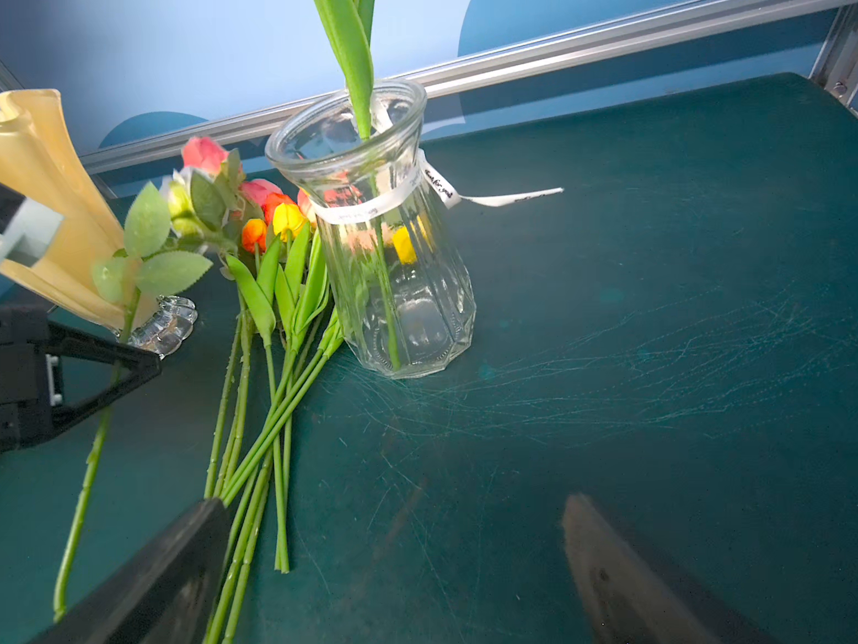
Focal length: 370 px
[request] What left-right shift would put the TCP in line with the green stem at 228,380?
[reply] Left 152 millimeters.
[request] Could you tell me the side and height adjustment to line the gripper up with the pink rose at 202,153?
[reply] Left 176 millimeters, then up 59 millimeters.
[request] Question for the scene: gripper goes 600 millimeters ahead in its facing direction — is the pink rose at 202,153 still beyond it? Write 1 for yes and 0 for no.
[reply] 0
[request] Looking at this photo, what's the depth of the green stem at 228,380?
[reply] About 348 millimeters.
